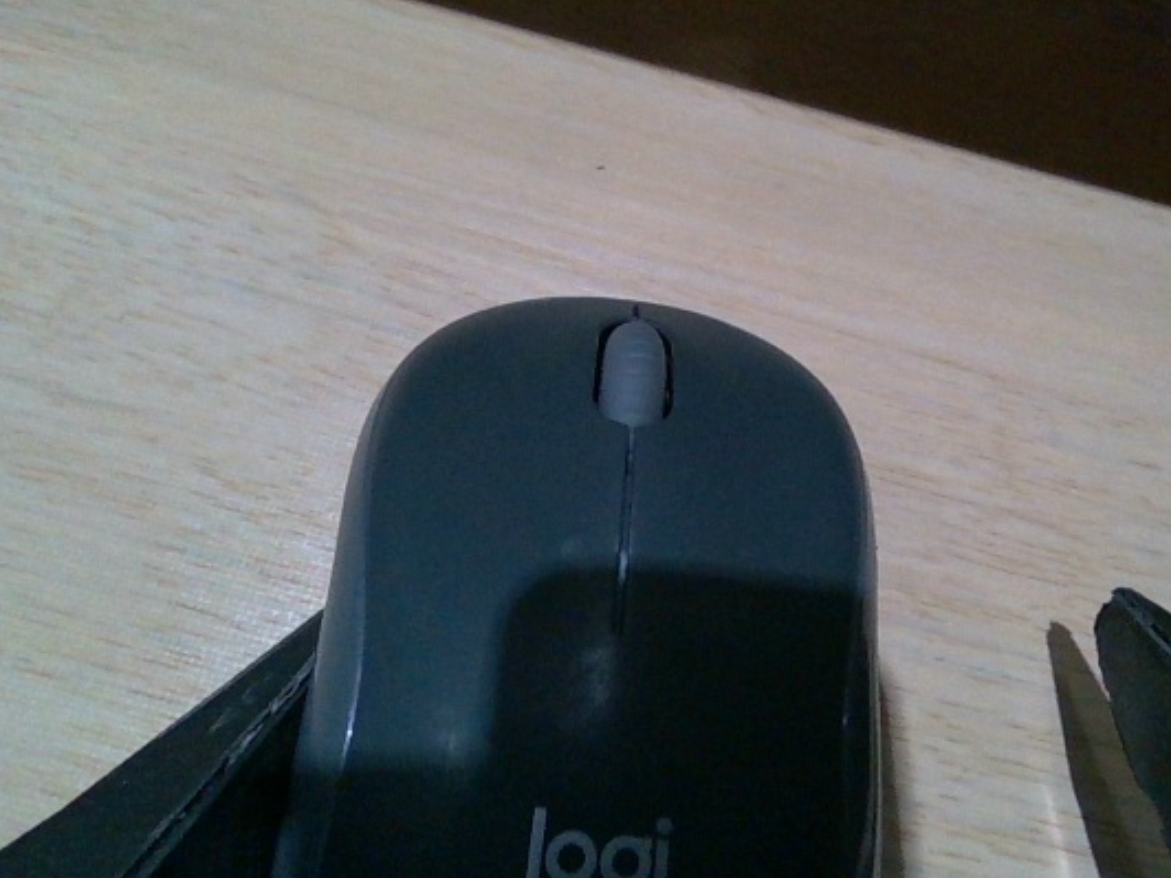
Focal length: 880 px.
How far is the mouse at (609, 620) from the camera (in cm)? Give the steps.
Physical size ≈ 5.0 cm
Endpoints: (324, 620), (877, 620)
Size in pixels = 877 − 324 = 553 px
Depth = focal length × physical size / size in pixels = 880 × 5.0 / 553 = 8.0 cm
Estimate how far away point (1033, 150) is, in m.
0.152
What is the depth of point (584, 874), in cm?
6.5
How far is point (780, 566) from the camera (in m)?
0.080
